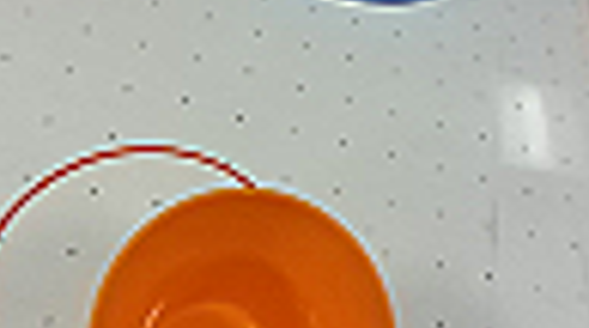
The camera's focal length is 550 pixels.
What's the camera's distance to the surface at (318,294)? Looks like 0.177 m.
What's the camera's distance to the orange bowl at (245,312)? Looks like 0.209 m.
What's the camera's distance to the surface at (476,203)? Looks like 0.268 m.
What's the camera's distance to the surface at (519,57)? Looks like 0.319 m.
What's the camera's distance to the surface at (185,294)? Looks like 0.203 m.
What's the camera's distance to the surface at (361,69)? Looks like 0.285 m.
